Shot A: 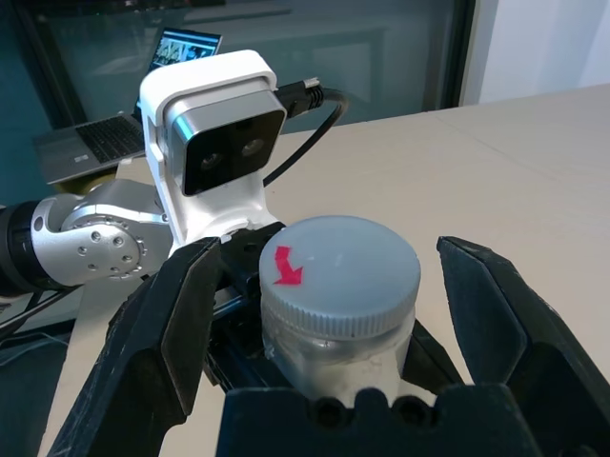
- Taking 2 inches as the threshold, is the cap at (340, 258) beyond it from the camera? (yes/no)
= Yes.
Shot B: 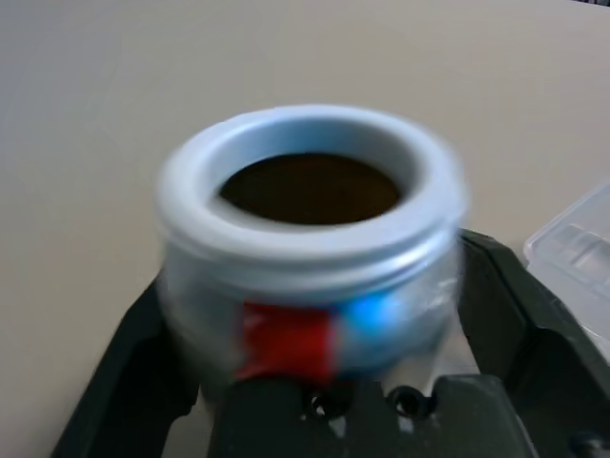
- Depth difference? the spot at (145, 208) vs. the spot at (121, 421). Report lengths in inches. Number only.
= 5.3
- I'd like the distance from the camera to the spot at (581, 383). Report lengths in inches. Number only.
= 2.6
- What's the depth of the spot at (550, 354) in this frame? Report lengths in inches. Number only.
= 2.8
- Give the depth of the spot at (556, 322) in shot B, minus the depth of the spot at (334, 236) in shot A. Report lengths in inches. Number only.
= -2.5
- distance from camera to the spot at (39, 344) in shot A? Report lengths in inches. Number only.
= 52.5
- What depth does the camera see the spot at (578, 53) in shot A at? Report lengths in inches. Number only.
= 40.8
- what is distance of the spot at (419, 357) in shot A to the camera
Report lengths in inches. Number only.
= 5.9
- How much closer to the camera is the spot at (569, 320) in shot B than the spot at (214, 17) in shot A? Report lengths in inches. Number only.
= 42.0
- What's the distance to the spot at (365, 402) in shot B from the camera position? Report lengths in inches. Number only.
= 2.4
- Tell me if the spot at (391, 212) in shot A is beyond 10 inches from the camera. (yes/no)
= Yes.
